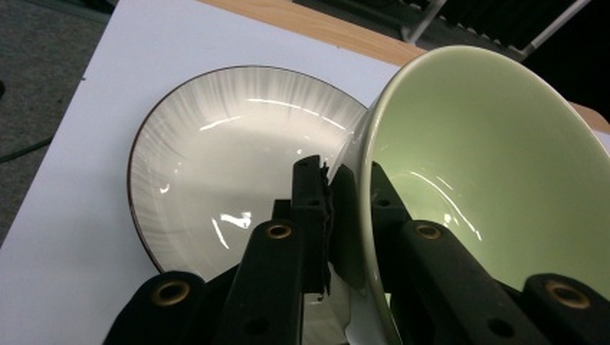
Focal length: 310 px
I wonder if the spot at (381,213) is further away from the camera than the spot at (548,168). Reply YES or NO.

NO.

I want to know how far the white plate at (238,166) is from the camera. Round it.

20 cm.

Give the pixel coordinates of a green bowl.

(497,178)

